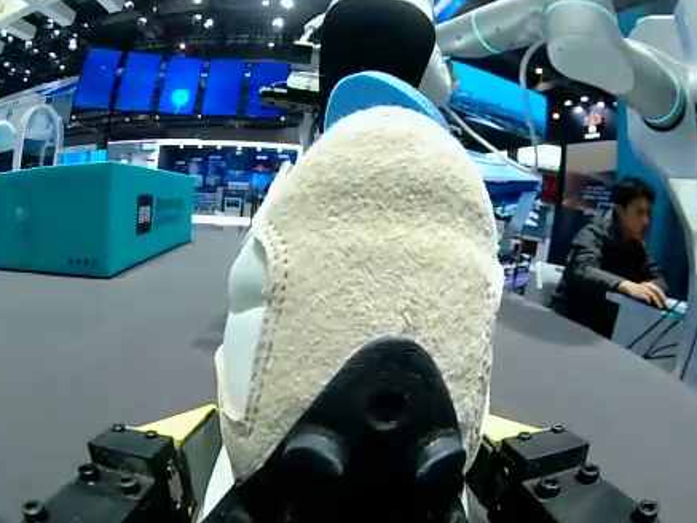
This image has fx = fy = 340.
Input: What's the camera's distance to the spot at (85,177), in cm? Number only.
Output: 30.1
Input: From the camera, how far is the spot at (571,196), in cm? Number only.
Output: 399.1
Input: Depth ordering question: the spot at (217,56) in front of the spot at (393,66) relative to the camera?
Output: No
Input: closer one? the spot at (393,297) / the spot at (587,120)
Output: spot at (393,297)
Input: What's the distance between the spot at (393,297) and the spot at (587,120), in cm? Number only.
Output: 561.4
